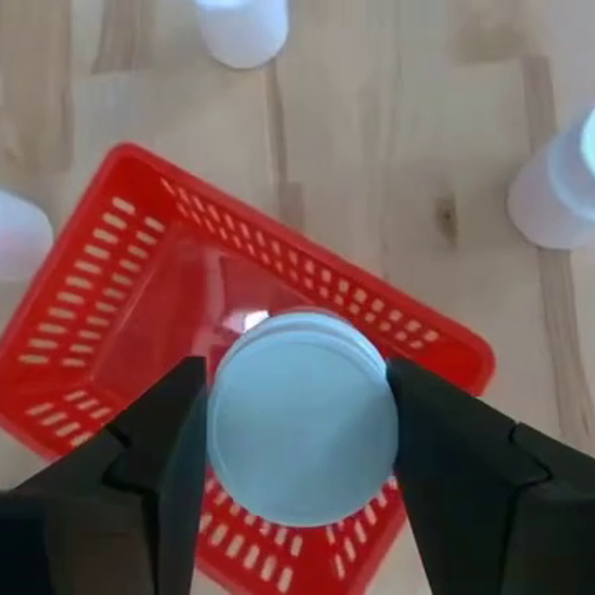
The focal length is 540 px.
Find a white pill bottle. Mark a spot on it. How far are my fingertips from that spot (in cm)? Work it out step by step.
Where the fingertips would meet: at (309, 385), depth ≈ 10.9 cm
White pill bottle: at (303, 433), depth ≈ 9.4 cm
Ahead = object depth − fingertip depth = 9.4 − 10.9 = -1.5 cm
Right of the fingertips ≈ -0.2 cm
Down from the fingertips ≈ 0.6 cm
Total distance = √(ahead² + right² + down²) = √((-1.5)² + (-0.2)² + 0.6²) = 1.6 cm
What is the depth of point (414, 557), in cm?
22.0
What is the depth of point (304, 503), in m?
0.095
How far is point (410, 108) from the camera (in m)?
0.238
